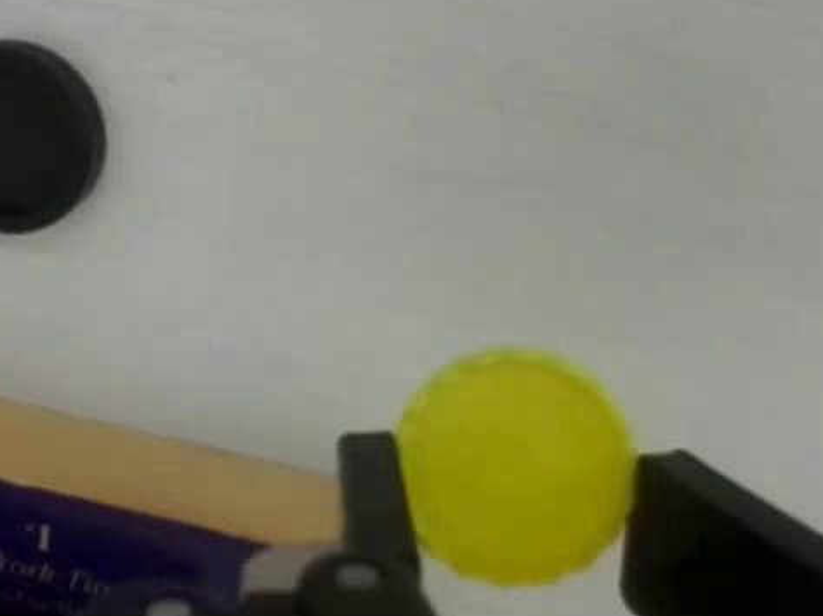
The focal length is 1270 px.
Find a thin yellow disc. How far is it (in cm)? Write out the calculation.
Location: (520, 457)
Edge pixels: (495, 351), (544, 582)
Size in pixels = sqrt((544 - 495)**2 + (582 - 351)**2) = 236 px
Physical size ~ 3.1 cm
Depth = focal length * physical size / size in pixels = 1270 * 3.1 / 236 = 16.7 cm
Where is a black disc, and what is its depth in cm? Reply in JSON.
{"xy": [9, 131], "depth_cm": 21.4}
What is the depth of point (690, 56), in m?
0.195
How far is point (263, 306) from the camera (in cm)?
22.2
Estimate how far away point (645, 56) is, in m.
0.196
